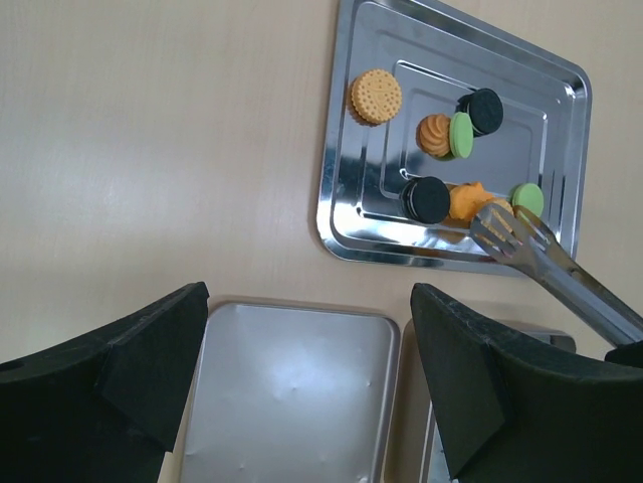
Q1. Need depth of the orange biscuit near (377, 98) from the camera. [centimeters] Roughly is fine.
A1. Around 35 cm

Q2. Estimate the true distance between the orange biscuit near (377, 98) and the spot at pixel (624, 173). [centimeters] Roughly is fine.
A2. Around 41 cm

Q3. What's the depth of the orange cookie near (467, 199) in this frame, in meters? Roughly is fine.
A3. Around 0.40 m

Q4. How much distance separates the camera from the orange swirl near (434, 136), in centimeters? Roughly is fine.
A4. Around 38 cm

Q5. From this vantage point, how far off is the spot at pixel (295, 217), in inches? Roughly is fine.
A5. Around 13 in

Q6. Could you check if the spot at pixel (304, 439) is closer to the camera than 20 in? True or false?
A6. True

